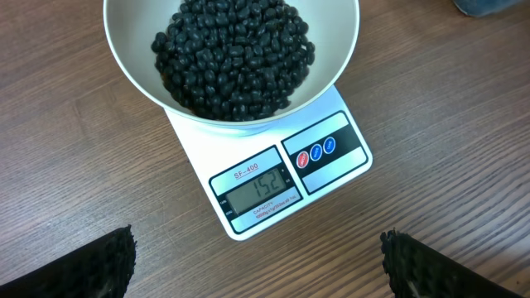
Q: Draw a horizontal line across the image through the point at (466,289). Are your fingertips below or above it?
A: above
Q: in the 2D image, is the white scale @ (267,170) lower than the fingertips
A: no
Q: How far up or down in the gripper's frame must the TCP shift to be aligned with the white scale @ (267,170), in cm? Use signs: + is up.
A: -5.2
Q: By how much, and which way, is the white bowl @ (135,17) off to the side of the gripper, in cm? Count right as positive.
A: -9.8
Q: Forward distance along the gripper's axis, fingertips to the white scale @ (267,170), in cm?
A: 13.8
